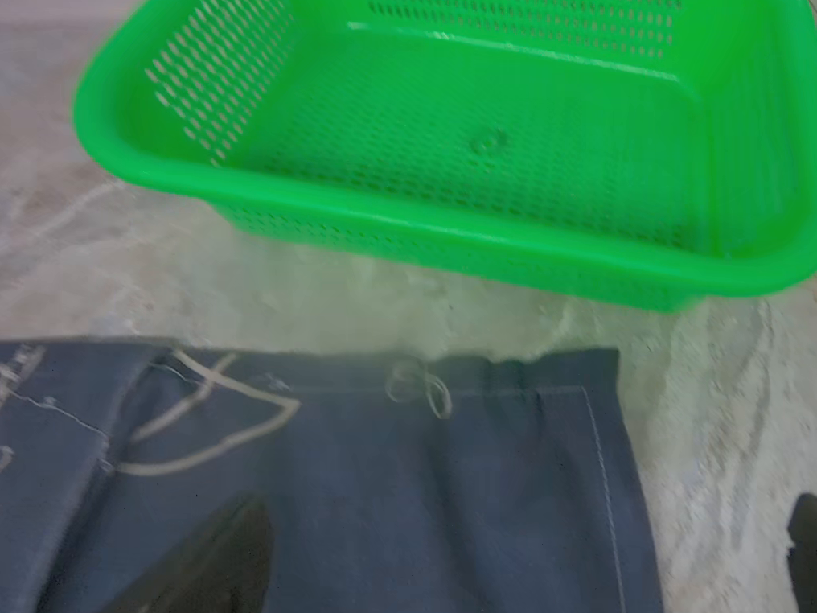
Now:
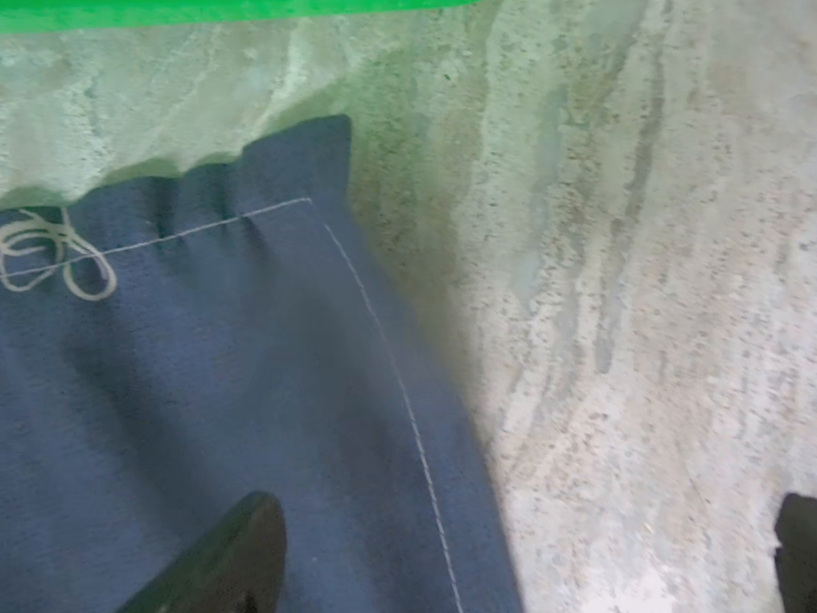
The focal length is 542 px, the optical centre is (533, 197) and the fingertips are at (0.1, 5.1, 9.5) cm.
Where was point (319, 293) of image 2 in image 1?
[566, 447]
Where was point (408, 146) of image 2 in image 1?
[624, 378]
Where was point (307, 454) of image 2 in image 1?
[549, 550]
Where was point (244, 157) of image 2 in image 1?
[541, 360]
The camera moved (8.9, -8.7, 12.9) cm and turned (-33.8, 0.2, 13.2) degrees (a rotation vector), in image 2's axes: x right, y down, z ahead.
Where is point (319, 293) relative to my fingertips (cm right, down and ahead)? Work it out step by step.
Same point in image 1: (566, 447)
Lens distortion: small
Without the rotation = (566, 447) rotated by (33.8, -0.2, -13.2) degrees = (578, 101)
Shift in x = 578 - 319 = 259 px
Pixels from centre = 578 - 533 = 45 px
Depth = (focal length * move right - pixels from centre * move ahead) / shift = (542 * 8.9 - 45 * 12.9) / 259 = (4823.8 - 580.5) / 259 = 4243.3 / 259 = 16.4 cm
Right of the camera ~ -6.5 cm
Down from the camera ~ 2.7 cm
From the fingertips = (right, down, depth) - fingertips = (-6.5, 2.7, 16.4) - (0.1, 5.1, 9.5) = (-6.6, -2.4, 6.9) cm
Between the fingers? no
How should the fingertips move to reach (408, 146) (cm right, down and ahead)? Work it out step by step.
Same point in image 1: (624, 378)
Lens distortion: small
Without the rotation = (624, 378) rotated by (33.8, -0.2, -13.2) degrees = (623, 26)
Shift in x = 623 - 408 = 215 px
Pixels from centre = 623 - 533 = 90 px
Depth = (focal length * move right - pixels from centre * move ahead) / shift = (542 * 8.9 - 90 * 12.9) / 215 = (4823.8 - 1161) / 215 = 3662.8 / 215 = 17.0 cm
Right of the camera = (x - centre x) * depth / focal length = (408 - 533) * 17.0 / 542 = -3.9 cm
Down from the camera = (y - centre y) * depth / focal length = (146 - 197) * 17.0 / 542 = -1.6 cm
From the fingertips = (right, down, depth) - fingertips = (-3.9, -1.6, 17.0) - (0.1, 5.1, 9.5) = (-4.0, -6.7, 7.5) cm
Between the fingers? no
